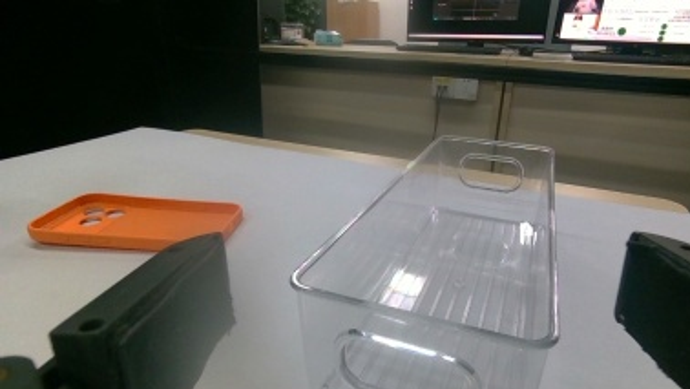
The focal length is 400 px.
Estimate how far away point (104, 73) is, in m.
1.08
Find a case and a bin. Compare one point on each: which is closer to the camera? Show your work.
Case: pixel (137, 220), depth ≈ 35.2 cm
Bin: pixel (448, 274), depth ≈ 28.9 cm
Comparison: 28.9 < 35.2
Answer: bin
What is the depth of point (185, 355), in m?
0.07
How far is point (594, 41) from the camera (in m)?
1.53
